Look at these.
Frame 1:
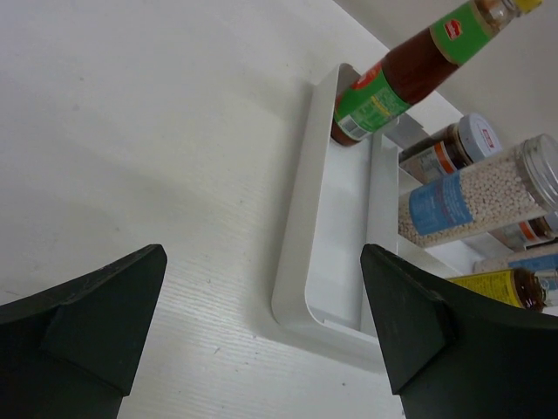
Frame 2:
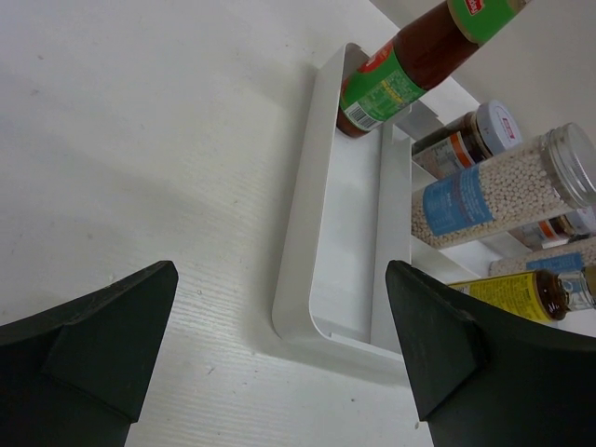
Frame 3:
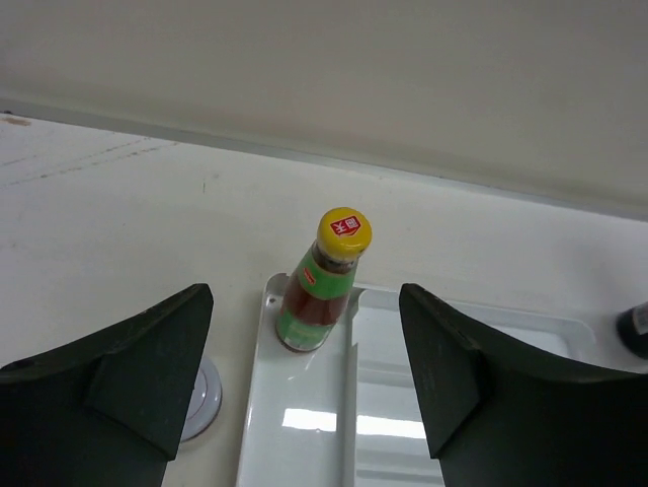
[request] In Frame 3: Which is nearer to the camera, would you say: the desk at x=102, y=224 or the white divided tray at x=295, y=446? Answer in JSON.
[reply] {"estimate": "white divided tray"}
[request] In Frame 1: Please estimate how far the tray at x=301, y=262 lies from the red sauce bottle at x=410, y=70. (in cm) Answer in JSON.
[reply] {"estimate_cm": 18.5}
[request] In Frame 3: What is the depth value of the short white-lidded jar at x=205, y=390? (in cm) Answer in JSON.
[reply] {"estimate_cm": 27.1}
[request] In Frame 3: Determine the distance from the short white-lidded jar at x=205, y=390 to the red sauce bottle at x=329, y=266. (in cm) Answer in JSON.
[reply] {"estimate_cm": 12.2}
